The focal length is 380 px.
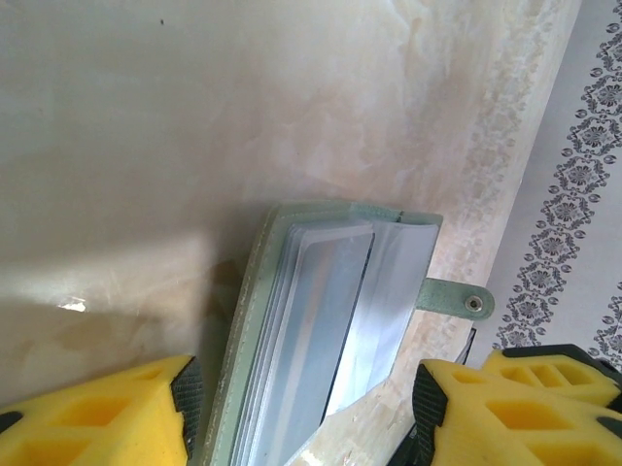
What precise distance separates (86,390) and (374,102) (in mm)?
125

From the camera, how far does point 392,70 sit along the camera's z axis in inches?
5.66

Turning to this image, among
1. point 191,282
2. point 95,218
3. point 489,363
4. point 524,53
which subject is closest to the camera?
point 95,218

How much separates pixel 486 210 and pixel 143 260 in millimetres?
401

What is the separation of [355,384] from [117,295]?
0.140 m

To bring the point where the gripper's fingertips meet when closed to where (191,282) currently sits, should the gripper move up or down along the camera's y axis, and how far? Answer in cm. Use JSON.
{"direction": "up", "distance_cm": 2.3}

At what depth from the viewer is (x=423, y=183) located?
0.699 feet

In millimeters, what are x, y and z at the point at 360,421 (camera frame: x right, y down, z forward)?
(38, 129, 264)

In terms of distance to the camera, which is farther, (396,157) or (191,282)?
(396,157)

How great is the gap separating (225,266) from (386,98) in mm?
92

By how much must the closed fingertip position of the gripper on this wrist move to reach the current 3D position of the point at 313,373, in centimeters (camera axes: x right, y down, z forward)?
(0.2, 1.4, 3.9)

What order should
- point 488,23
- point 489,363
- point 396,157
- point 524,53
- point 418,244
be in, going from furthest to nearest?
point 524,53, point 488,23, point 418,244, point 396,157, point 489,363

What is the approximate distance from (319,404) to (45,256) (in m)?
0.116

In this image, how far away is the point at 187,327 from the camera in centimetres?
9.9

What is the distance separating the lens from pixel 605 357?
0.608 metres

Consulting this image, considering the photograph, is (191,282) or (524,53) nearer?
(191,282)

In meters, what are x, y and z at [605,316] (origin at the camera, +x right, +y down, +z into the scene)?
(0.478, 0.127, 0.600)

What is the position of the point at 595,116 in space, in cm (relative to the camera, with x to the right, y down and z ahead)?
(43.9, -18.0, 57.1)

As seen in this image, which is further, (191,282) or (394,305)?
(394,305)

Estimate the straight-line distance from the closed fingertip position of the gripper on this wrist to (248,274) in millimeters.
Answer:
29

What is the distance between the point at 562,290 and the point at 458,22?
602 millimetres

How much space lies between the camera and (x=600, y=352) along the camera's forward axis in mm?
611

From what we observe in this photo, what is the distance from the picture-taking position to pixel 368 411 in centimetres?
27.4

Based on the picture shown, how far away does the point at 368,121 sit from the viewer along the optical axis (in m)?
0.142

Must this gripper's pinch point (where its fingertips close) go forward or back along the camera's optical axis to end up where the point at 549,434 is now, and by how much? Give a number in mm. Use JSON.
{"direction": "back", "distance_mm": 36}

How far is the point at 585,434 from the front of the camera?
2.28 inches

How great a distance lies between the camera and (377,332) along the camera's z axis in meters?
0.190
